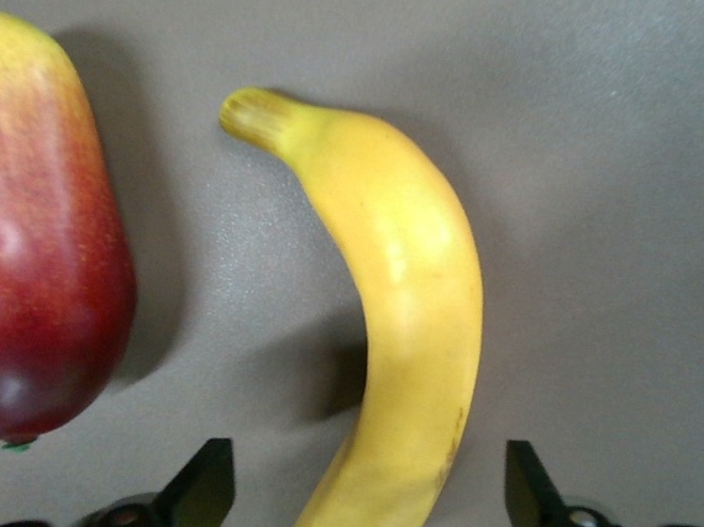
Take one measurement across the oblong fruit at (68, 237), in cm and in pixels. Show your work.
Actual span ≈ 10.8 cm
Endpoints: (68, 57), (68, 421)
Span in the image = 421 - 57 = 364 px
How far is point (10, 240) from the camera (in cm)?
11.9
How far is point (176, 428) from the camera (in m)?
0.184
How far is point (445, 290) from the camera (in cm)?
13.2
